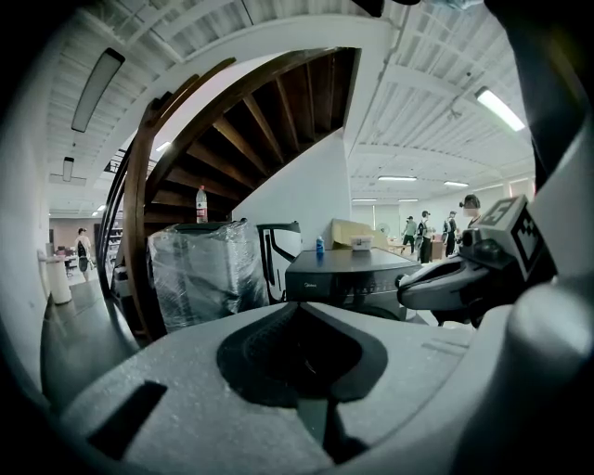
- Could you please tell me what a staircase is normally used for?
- It is used for walking up or down between floors.
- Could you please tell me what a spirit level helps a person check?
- It helps check whether a surface is perfectly horizontal or vertical.
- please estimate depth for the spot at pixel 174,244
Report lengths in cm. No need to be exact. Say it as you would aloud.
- Sixty centimetres.
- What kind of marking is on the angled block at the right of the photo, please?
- Black-and-white square markers
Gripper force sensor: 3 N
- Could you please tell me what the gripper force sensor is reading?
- The gripper force sensor is reading 3 N.
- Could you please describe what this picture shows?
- It is a wide-angle view of a bright indoor workspace with a wooden staircase, a plastic-wrapped object, a dark boxy appliance, part of a robot or gripper, and several people in the background.
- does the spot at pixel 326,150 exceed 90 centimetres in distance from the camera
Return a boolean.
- True
